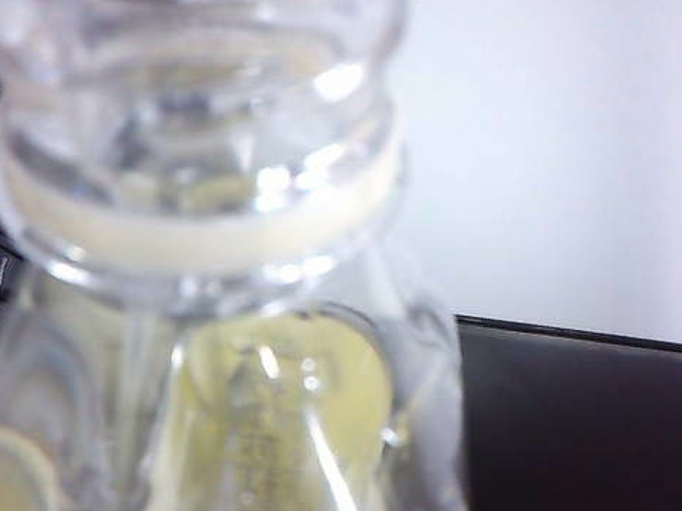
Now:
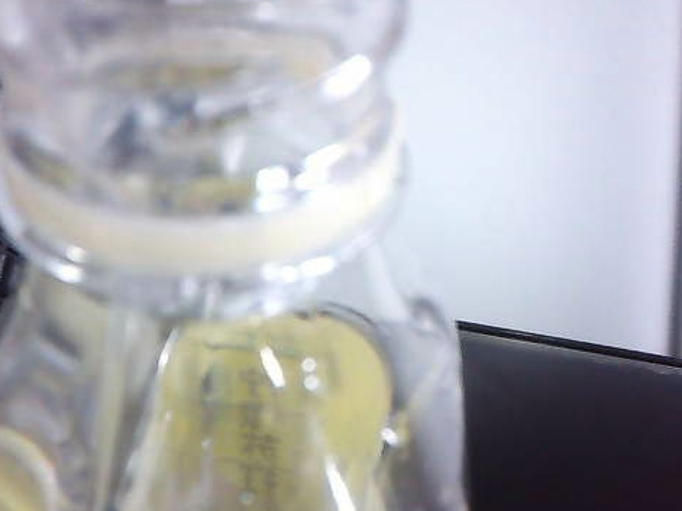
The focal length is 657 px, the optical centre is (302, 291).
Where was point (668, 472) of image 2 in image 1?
out of view
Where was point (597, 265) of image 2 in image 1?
[619, 255]
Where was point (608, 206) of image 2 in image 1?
[628, 194]
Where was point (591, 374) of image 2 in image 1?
[614, 366]
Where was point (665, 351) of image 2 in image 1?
out of view
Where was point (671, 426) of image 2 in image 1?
out of view
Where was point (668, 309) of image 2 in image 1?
out of view
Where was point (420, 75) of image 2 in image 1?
[430, 72]
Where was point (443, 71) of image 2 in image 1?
[454, 67]
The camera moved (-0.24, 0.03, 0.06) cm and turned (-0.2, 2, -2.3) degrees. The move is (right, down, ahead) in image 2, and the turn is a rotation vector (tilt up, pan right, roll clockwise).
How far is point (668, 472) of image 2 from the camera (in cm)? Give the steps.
Same point in image 1: out of view, so can't triangulate
Estimated depth ~ 21.0 cm
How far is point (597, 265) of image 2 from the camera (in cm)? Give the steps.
Same point in image 1: (619, 255)
Lens distortion: small
With the camera's turn undone = (619, 255) rotated by (0.2, -2, 2.3) degrees = (592, 265)
Parallax in x = 592 - 597 = -5 px, too small to triangulate
Estimated depth ~ 34.8 cm
